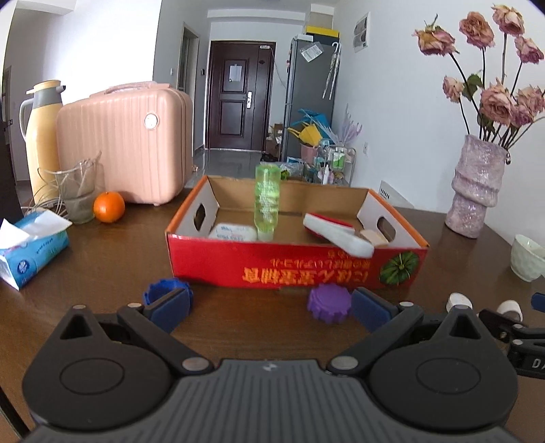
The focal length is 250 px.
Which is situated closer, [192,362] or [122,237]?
[192,362]

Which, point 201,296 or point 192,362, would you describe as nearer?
point 192,362

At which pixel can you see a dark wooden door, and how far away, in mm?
(237, 99), 4155 mm

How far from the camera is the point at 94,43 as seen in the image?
1767 mm

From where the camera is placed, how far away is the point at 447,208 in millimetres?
843

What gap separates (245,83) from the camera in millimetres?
4018

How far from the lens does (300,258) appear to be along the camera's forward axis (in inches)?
10.96

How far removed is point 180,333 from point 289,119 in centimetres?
286.3

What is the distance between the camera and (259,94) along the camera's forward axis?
412.3 centimetres

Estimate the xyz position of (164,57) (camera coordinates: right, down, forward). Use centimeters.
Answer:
(-120.9, -190.9, 222.1)

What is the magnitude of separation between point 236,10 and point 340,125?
118.50 inches

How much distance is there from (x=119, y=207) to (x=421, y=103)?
1316mm

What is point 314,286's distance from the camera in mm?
304

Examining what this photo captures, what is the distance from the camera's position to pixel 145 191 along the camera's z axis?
0.46 metres

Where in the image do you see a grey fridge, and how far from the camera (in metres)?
[308,95], 2.643 metres

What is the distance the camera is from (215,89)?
4.04 m

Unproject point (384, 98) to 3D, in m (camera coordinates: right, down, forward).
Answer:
(0.740, -0.844, 1.410)

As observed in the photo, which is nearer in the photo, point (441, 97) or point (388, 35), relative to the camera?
point (441, 97)

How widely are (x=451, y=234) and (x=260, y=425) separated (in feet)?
2.06
